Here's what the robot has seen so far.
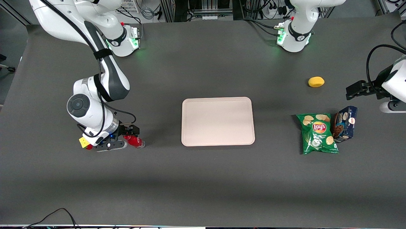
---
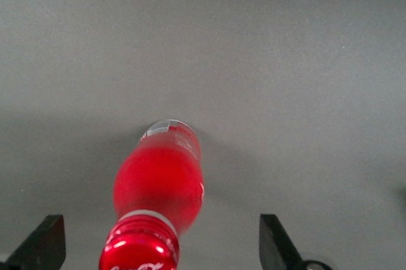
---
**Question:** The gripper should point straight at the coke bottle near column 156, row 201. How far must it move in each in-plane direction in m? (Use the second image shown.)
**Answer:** Left 0.001 metres and up 0.009 metres

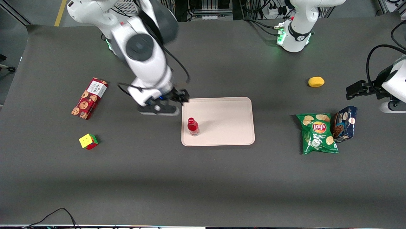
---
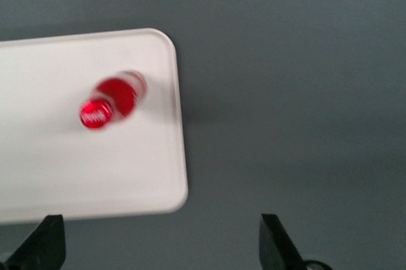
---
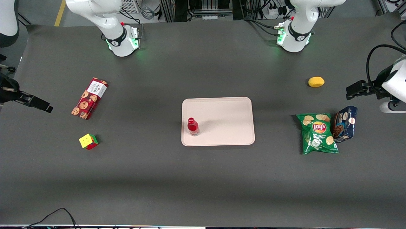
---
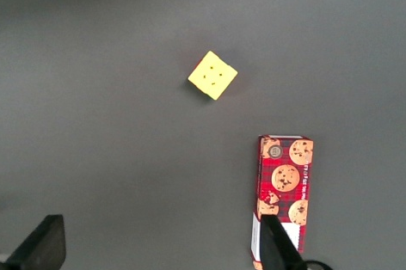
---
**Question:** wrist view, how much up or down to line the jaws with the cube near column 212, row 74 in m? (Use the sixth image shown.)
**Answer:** Up 0.056 metres

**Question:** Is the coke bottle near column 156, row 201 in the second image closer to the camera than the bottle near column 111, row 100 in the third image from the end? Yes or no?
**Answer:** Yes

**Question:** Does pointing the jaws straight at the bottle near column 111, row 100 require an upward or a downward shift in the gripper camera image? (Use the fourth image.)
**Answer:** Up

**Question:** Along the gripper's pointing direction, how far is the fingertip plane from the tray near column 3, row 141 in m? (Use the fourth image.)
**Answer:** 0.322 metres

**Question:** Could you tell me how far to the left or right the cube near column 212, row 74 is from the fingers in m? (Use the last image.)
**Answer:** Right 0.060 metres

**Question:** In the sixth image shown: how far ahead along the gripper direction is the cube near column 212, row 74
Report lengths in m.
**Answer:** 0.373 metres

